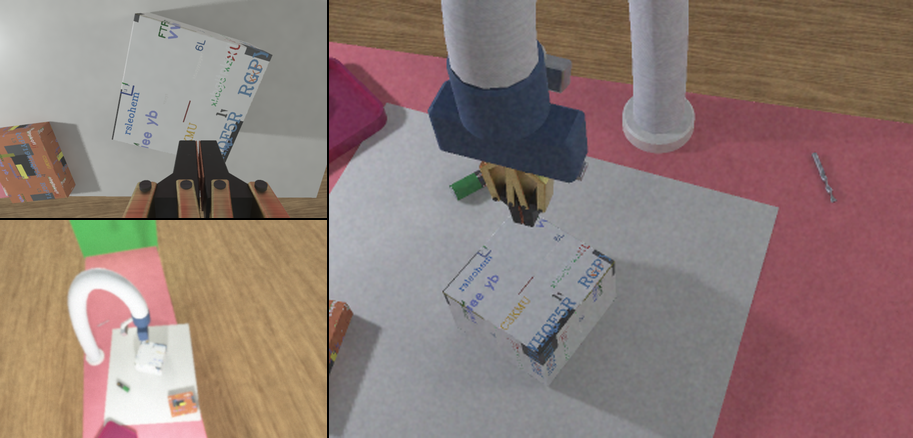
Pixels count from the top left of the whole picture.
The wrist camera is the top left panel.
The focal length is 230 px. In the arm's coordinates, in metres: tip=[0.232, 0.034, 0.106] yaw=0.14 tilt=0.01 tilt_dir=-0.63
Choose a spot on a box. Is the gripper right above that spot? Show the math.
Box: pixel (185, 85)
Spot straight below the gripper: (191, 92)
Offset right in the image: about -0.006 m
Offset up in the image: about 0.007 m
Image right, in the arm's axes = (cos(yaw), sin(yaw)) = (cos(0.14), sin(0.14)) = (0.990, 0.140)
Image up, in the arm's axes = (-sin(yaw), cos(yaw)) = (-0.140, 0.990)
Move = offset right * image right + offset up * image up = -0.006 * (0.990, 0.140) + 0.007 * (-0.140, 0.990) = (-0.007, 0.006) m
Target = tip + move = (0.232, 0.034) + (-0.007, 0.006) = (0.225, 0.040) m
Length of the move = sqrt((-0.007)^2 + 0.006^2) = 0.009 m
Lined up (within 0.02 m)? 0.009 < 0.02, so yes
